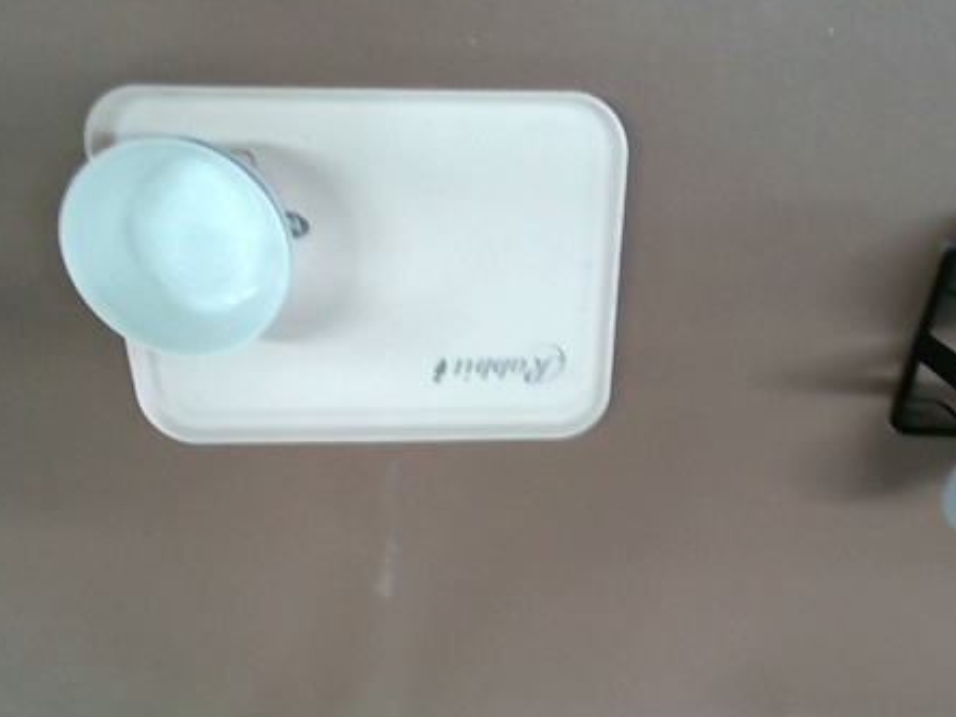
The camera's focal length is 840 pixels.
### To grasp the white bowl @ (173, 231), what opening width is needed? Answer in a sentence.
To fit around the white bowl @ (173, 231), the fingers should spread 118 millimeters.

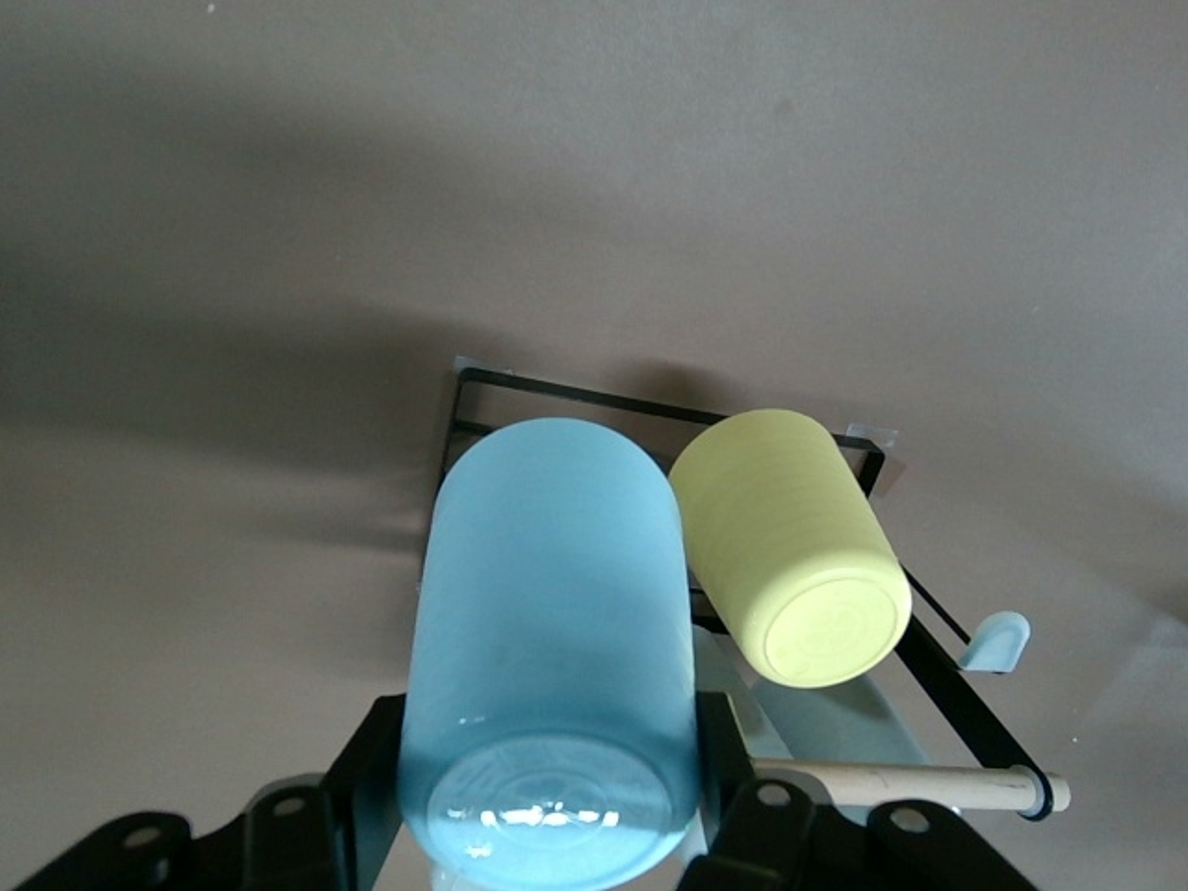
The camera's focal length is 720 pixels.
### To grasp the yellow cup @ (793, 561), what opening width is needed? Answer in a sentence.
To fit around the yellow cup @ (793, 561), the fingers should spread 60 millimeters.

